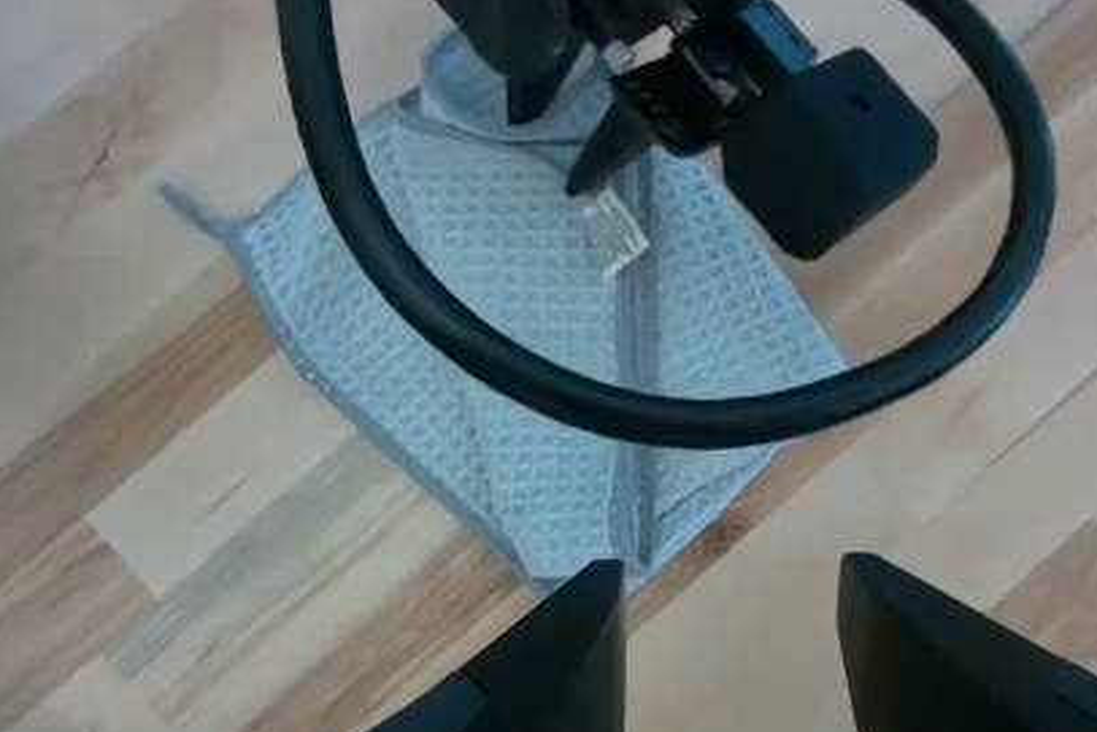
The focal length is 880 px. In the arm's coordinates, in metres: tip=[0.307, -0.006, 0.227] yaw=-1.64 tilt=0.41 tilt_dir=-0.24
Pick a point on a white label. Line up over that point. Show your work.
White label: pixel (617, 220)
Spot straight below the gripper: (634, 525)
Error right in the picture ≈ -0.006 m
Error up in the picture ≈ 0.118 m
Picture right, in the arm's axes = (cos(yaw), sin(yaw)) = (cos(-1.64), sin(-1.64)) = (-0.069, -0.998)
Picture up, in the arm's axes = (-sin(yaw), cos(yaw)) = (0.998, -0.069)
Move = error right × picture right + error up × picture up = -0.006 × (-0.069, -0.998) + 0.118 × (0.998, -0.069) = (0.118, -0.002) m
Target = tip + move = (0.307, -0.006) + (0.118, -0.002) = (0.425, -0.008) m
Distance to move = √(0.118² + (-0.002)²) = 0.118 m
Already lined up (within 0.02 m)? 0.118 ≥ 0.02, so no
